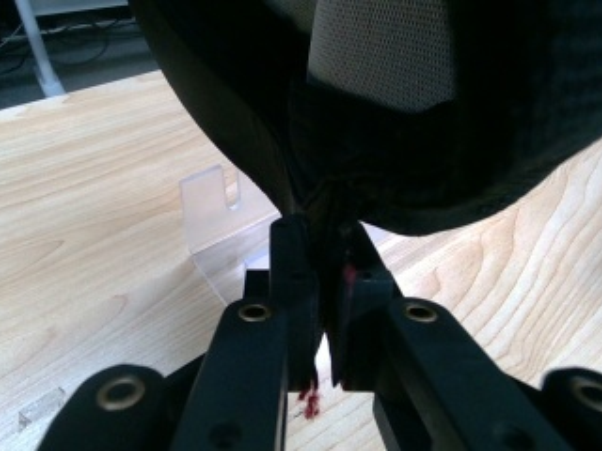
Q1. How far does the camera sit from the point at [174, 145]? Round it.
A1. about 34 cm

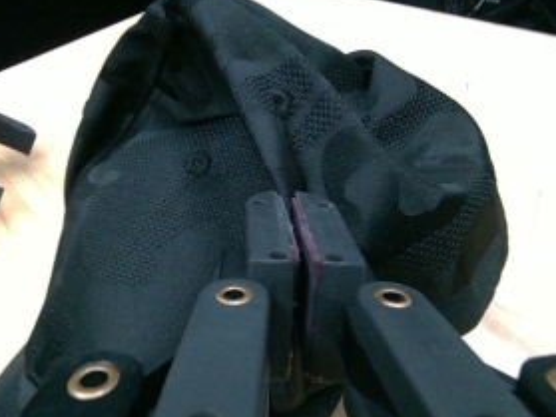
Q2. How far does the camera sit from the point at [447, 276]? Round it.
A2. about 12 cm

